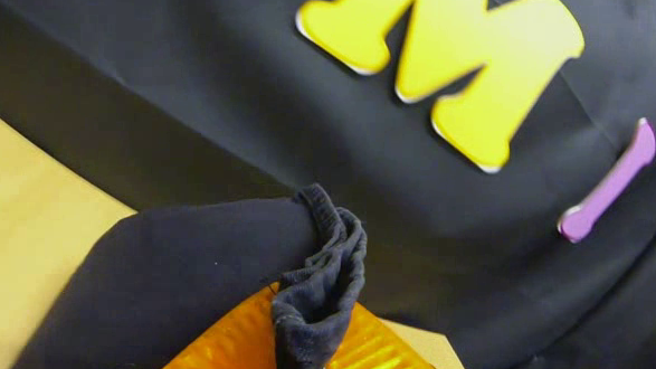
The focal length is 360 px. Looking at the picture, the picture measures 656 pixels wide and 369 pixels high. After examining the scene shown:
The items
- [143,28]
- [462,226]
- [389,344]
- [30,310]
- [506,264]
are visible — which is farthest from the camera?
[506,264]

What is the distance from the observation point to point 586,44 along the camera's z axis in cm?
39.8

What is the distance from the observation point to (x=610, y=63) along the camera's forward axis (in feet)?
1.327

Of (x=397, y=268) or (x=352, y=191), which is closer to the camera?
(x=352, y=191)

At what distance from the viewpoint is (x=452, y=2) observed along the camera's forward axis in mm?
374

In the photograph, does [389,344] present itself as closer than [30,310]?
Yes

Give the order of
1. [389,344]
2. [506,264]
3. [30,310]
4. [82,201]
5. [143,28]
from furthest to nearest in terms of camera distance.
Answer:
[506,264], [82,201], [143,28], [30,310], [389,344]

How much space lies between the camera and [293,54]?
378mm

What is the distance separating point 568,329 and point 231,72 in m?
0.874

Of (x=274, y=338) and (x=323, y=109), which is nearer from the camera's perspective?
(x=274, y=338)

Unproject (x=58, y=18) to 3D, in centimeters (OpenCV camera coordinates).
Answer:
(-32.1, -21.4, 29.1)

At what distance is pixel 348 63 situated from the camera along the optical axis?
394 millimetres

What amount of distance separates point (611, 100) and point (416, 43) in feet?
1.144

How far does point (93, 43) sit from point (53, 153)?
0.190 metres

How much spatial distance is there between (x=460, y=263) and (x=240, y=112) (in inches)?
17.10

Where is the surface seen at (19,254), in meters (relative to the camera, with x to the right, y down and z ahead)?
(-0.297, 0.090, 0.247)

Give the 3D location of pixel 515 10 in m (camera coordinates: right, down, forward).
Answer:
(0.261, -0.257, 0.383)

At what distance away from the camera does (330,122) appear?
420mm

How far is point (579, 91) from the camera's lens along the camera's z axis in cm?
42.0

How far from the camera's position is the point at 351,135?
431 millimetres

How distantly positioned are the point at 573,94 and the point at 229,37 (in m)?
0.482

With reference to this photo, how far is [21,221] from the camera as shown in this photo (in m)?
0.277

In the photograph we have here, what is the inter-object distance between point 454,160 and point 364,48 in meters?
0.202
